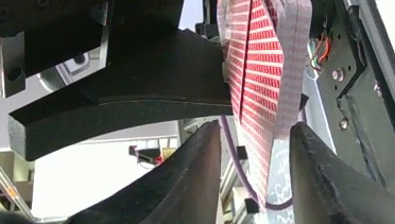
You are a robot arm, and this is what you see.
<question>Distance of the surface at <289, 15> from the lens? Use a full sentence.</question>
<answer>In this image, the depth of the surface at <289, 15> is roughly 13.9 centimeters.</answer>
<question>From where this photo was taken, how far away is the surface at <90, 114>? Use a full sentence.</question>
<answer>The distance between the camera and the surface at <90, 114> comes out to 18.8 centimeters.</answer>
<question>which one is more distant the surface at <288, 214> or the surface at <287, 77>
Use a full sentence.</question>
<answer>Comparing the surface at <287, 77> and the surface at <288, 214>, the more distant object is the surface at <288, 214>.</answer>
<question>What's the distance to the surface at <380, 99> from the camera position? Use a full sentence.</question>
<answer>The range from the camera to the surface at <380, 99> is 41.4 centimeters.</answer>
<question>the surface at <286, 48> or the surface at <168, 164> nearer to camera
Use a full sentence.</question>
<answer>The surface at <286, 48> and the surface at <168, 164> differ in depth, and the closer of them is the surface at <168, 164>.</answer>
